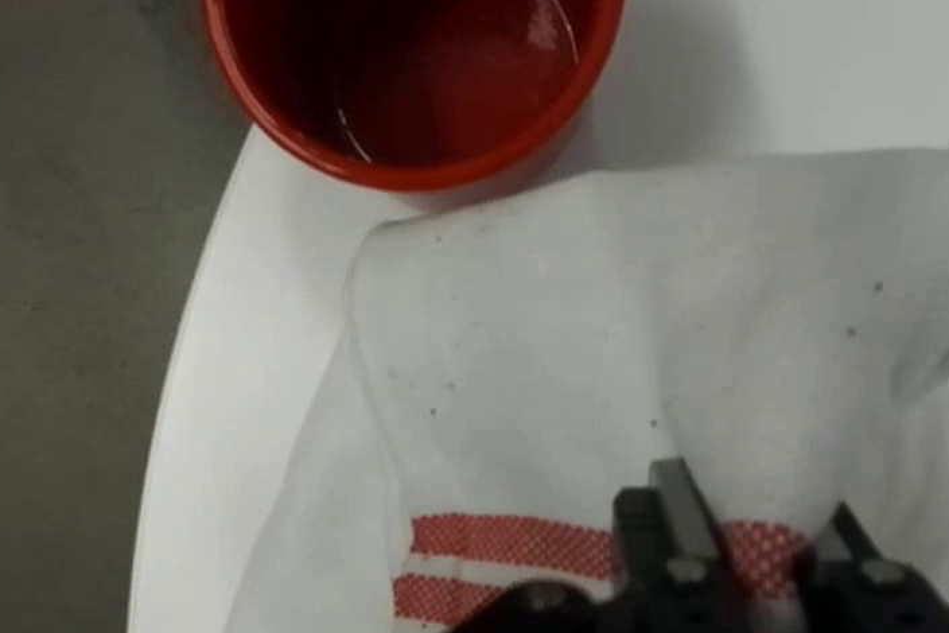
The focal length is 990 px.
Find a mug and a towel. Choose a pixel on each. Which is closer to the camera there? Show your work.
Mug: at (430, 55), depth ≈ 29.1 cm
Towel: at (539, 353), depth ≈ 18.1 cm
Compare the depths: 18.1 < 29.1
Answer: towel
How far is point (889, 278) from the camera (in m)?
0.157
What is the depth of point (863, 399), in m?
0.152
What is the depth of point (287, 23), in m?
0.258
